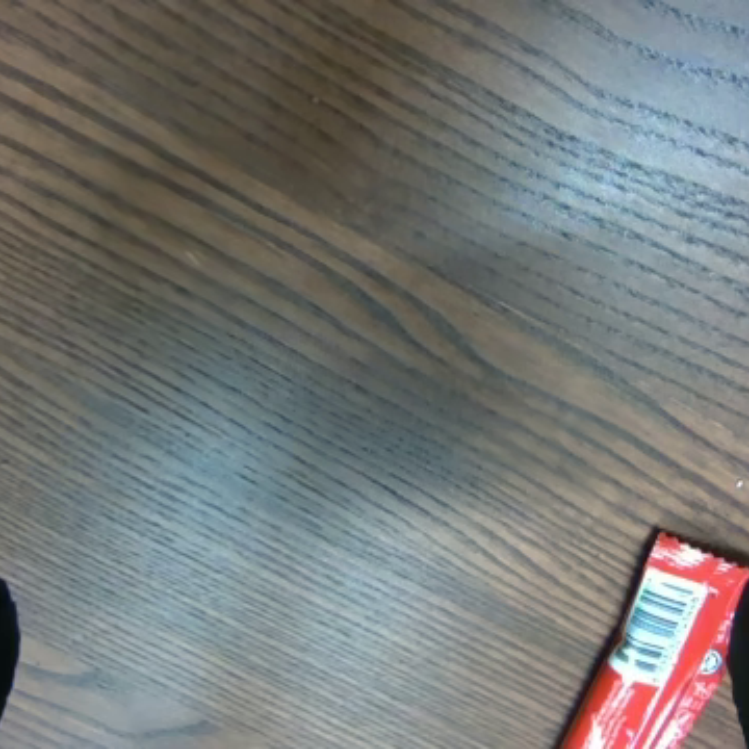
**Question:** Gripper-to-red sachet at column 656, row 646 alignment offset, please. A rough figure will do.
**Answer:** 8 cm right and 8 cm down should do it.

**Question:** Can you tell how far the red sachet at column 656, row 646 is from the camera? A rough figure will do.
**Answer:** It's about 19 cm away.

